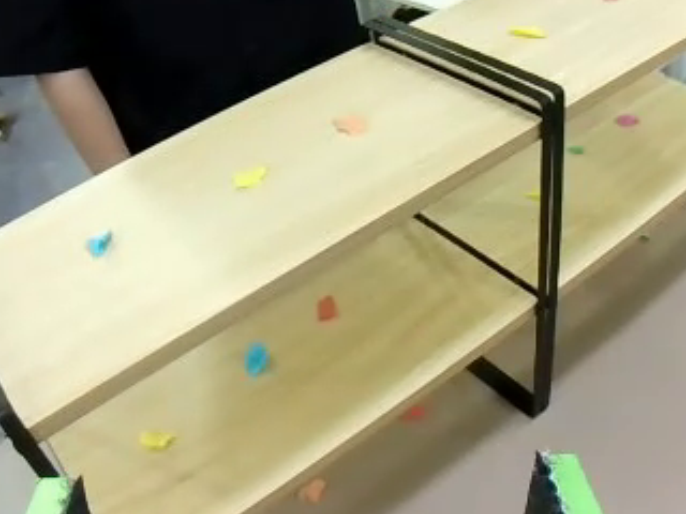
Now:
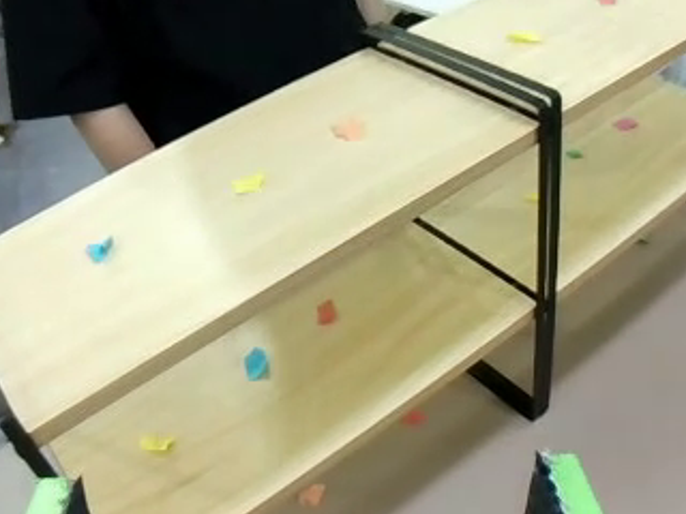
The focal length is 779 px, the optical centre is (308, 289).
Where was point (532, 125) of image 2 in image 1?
[535, 120]
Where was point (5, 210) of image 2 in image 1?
[4, 205]
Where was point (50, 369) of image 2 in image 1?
[49, 364]
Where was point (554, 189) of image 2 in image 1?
[556, 185]
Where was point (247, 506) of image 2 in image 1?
[247, 503]
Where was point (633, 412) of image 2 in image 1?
[634, 409]
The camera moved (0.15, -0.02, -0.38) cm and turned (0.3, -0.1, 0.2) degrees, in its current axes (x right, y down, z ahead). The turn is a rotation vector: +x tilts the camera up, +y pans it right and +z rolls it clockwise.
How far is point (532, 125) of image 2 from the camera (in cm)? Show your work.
Same point in image 1: (535, 120)
Lens distortion: too large to triangulate
Depth by eye ≈ 52.0 cm
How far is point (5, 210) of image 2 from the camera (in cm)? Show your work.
Same point in image 1: (4, 205)
Lens distortion: too large to triangulate
Depth by eye ≈ 269.3 cm
